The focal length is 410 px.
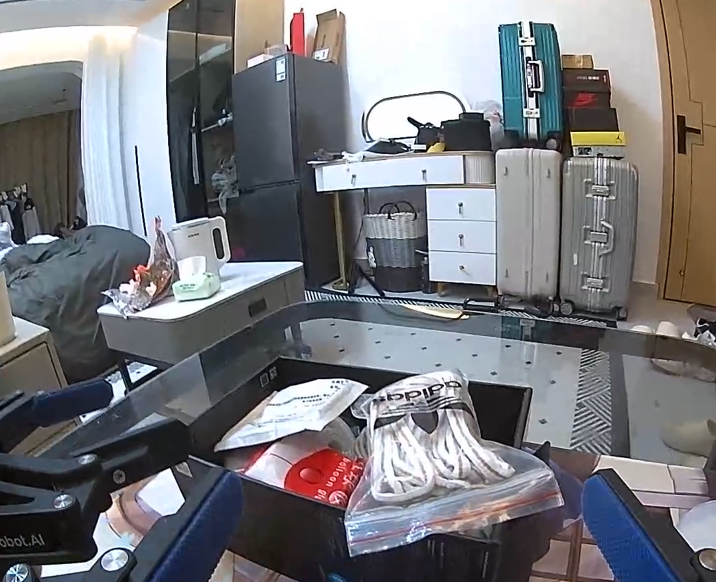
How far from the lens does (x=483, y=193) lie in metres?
1.832

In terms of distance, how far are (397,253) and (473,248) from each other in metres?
0.432

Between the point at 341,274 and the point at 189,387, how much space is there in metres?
2.125

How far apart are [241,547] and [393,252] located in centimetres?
206.4

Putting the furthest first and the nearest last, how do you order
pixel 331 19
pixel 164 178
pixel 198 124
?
pixel 164 178 → pixel 198 124 → pixel 331 19

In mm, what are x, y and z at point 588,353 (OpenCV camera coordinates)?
(286, 71, 451)

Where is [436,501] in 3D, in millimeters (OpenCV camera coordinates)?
(27, 74, 130)

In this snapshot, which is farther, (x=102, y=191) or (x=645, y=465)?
(x=102, y=191)

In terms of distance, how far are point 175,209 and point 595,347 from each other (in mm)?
3161

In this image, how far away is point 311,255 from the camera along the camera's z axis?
2421 millimetres

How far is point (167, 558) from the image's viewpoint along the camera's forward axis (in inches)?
2.40

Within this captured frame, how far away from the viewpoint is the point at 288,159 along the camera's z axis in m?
2.271

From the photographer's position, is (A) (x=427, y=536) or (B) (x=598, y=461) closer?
(A) (x=427, y=536)

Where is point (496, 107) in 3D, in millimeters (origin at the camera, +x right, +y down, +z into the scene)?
(675, -983, 1906)

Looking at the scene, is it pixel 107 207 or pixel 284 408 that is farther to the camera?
pixel 107 207

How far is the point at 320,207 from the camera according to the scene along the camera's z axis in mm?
2426

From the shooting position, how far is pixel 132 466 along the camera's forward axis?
0.411 ft

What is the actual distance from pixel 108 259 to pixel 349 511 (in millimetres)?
1990

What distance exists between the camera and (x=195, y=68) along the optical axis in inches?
100.69

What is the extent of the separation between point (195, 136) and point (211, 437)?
2.985m

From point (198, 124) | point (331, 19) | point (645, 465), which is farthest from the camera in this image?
point (198, 124)

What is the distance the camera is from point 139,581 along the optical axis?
0.053 meters

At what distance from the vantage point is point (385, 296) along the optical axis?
222.3 cm
